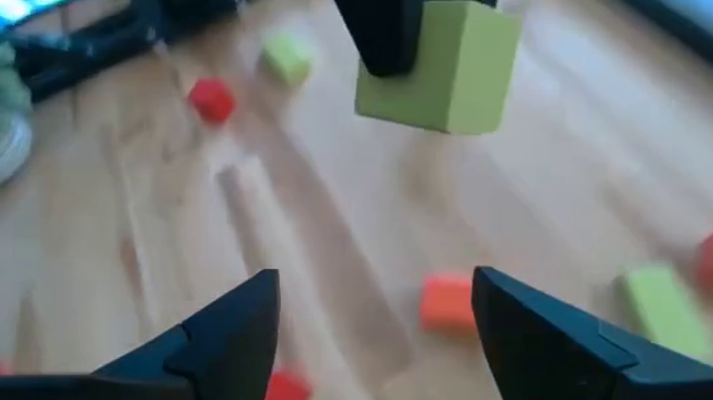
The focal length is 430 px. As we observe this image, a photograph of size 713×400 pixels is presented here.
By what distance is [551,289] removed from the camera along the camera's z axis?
299mm

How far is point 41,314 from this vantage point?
1.165ft

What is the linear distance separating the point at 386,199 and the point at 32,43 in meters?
0.425

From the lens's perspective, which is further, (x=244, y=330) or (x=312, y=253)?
(x=312, y=253)

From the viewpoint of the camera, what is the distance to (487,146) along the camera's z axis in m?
0.364

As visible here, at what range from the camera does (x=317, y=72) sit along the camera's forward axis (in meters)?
0.441

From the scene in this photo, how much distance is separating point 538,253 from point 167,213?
313 mm

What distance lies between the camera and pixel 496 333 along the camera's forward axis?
0.094 metres

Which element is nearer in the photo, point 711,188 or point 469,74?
point 469,74

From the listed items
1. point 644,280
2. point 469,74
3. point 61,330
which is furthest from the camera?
point 61,330

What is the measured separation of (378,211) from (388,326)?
9.3 centimetres

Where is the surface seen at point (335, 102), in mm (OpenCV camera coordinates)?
(-20, -93, 417)

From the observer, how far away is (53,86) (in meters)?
0.494

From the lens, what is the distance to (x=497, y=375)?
9.4 centimetres

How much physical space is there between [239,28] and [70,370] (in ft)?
1.267

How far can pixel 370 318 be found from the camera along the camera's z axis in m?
0.309

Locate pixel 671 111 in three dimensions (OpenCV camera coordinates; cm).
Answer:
(25.1, -7.0, 35.2)

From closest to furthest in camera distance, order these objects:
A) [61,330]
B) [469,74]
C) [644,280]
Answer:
[469,74] < [644,280] < [61,330]

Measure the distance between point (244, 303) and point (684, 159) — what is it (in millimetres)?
368

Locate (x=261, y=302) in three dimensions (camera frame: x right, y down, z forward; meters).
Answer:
(-0.019, 0.021, 0.085)

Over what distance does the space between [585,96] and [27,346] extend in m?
0.513

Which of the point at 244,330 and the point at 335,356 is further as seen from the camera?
the point at 335,356

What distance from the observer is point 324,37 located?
466 mm
